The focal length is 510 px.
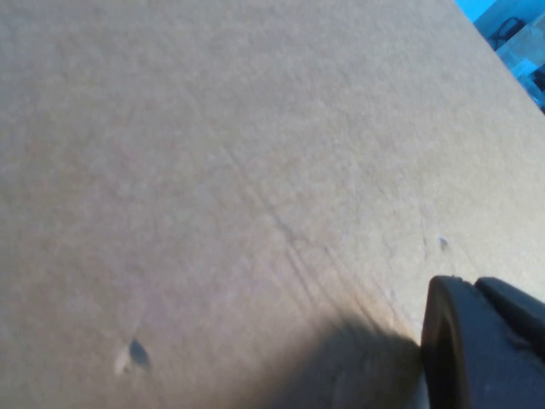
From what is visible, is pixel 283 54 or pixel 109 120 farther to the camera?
pixel 283 54

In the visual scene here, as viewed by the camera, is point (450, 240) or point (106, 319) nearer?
point (106, 319)

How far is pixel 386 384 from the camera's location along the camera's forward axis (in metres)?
0.118

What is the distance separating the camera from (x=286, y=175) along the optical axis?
134 millimetres

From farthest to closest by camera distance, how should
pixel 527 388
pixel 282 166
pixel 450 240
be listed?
pixel 450 240
pixel 282 166
pixel 527 388

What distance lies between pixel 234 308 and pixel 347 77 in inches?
4.12

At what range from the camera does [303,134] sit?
147 mm

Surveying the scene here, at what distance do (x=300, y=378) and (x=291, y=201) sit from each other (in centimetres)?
4.4

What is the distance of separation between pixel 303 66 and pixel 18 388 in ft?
0.407

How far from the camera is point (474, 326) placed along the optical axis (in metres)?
0.091

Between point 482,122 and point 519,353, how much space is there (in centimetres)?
16.3

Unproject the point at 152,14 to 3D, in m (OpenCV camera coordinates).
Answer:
(-0.030, -0.051, 0.135)

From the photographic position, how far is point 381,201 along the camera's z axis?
153mm

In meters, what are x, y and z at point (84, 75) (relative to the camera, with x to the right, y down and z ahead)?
(-0.039, -0.029, 0.112)

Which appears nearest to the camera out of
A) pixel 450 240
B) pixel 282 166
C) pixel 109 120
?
pixel 109 120

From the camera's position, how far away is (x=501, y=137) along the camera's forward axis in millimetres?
229

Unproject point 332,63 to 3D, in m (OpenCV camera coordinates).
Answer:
(0.022, -0.050, 0.176)

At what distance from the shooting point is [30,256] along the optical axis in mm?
86

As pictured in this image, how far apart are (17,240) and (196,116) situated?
54 millimetres

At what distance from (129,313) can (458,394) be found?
5.5 cm

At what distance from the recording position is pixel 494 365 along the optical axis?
0.079 meters

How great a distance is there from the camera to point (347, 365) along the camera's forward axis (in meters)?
0.114
